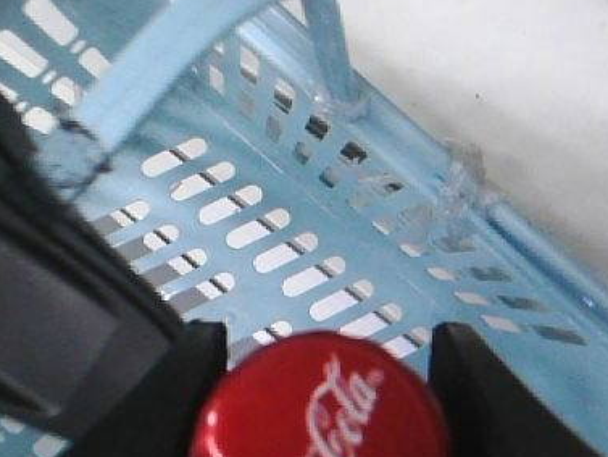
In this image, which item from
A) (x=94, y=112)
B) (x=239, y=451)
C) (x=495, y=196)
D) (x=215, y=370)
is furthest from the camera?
(x=495, y=196)

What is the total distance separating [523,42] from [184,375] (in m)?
0.326

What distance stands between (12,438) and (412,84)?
0.231 metres

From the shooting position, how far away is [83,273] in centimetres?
13.2

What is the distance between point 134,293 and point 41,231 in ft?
0.059

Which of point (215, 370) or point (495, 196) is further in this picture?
point (495, 196)

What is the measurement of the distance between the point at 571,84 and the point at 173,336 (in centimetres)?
28.5

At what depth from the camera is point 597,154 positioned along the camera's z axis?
1.133ft

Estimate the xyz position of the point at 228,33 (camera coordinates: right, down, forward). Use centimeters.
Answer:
(-1.3, -3.4, 13.9)

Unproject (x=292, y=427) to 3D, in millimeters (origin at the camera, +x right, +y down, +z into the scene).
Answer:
(-1, 21, 86)

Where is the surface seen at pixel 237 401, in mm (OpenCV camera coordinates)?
(-7, 18, 86)

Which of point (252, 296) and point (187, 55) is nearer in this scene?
point (187, 55)

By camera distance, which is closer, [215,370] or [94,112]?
[215,370]

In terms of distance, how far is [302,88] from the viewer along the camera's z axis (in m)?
0.239

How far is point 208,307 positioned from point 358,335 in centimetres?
28.7

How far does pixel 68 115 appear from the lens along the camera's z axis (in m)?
0.133

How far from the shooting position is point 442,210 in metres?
0.238

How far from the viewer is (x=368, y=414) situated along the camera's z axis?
88 millimetres

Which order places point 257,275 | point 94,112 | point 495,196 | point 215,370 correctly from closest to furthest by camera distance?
point 215,370
point 94,112
point 495,196
point 257,275

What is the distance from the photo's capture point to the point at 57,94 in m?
0.329

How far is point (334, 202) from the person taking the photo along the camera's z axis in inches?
14.87

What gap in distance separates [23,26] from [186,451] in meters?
0.218

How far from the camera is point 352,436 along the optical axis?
0.085 metres
